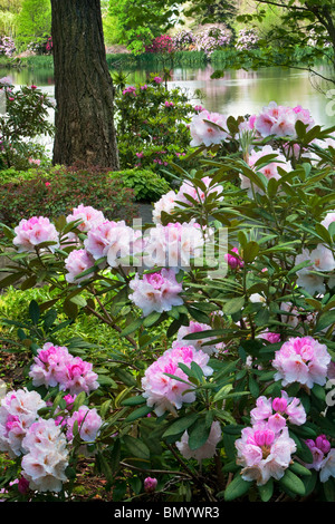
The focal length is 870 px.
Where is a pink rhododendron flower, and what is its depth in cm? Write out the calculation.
Location: (45, 456)
Edges: (42, 419), (46, 491)
Span in the image = sqrt((46 - 42)^2 + (491 - 419)^2) = 72 px
Physical span ≈ 15.8 cm
Depth = focal length * physical span / span in the image = 870 * 15.8 / 72 = 190.9 cm
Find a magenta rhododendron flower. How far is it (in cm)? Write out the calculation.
Location: (168, 385)
Edges: (152, 406), (194, 348)
Span in the image = sqrt((194 - 152)^2 + (406 - 348)^2) = 72 px
Physical span ≈ 15.5 cm
Depth = focal length * physical span / span in the image = 870 * 15.5 / 72 = 187.3 cm
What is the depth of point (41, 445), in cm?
192.5
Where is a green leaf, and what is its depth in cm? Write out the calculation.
Location: (181, 425)
Edges: (163, 436), (198, 415)
Span in the image = sqrt((198 - 163)^2 + (436 - 415)^2) = 41 px
Physical span ≈ 8.6 cm
Depth = focal length * physical span / span in the image = 870 * 8.6 / 41 = 182.5 cm
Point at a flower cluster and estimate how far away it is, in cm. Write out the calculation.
Location: (269, 438)
Edges: (250, 481), (286, 394)
Span in the image = sqrt((286 - 250)^2 + (481 - 394)^2) = 94 px
Physical span ≈ 18.6 cm
Depth = focal length * physical span / span in the image = 870 * 18.6 / 94 = 172.1 cm
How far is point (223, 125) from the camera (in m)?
2.565
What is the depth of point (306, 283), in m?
2.016
